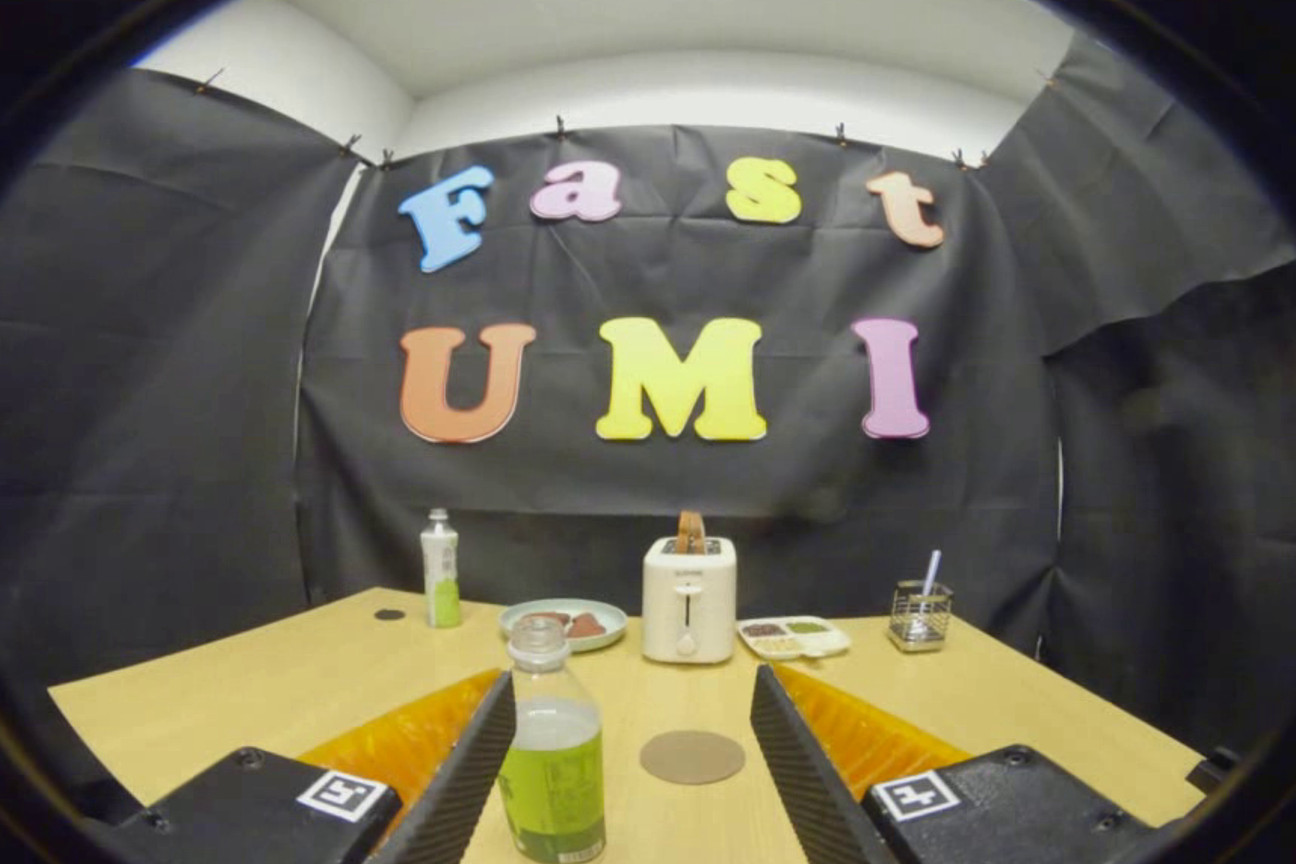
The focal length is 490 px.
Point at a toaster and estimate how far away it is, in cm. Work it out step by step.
Position in the image: (685, 576)
Edge pixels: (642, 600), (736, 600)
Size in the image = 736 - 642 = 94 px
Actual size ≈ 11.7 cm
Depth = focal length · actual size / size in the image = 490 · 11.7 / 94 = 61.0 cm
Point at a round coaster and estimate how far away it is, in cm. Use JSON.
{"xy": [692, 757], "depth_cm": 34.3}
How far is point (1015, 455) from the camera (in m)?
0.841
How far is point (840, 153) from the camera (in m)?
0.901
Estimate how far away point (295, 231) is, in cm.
77.4
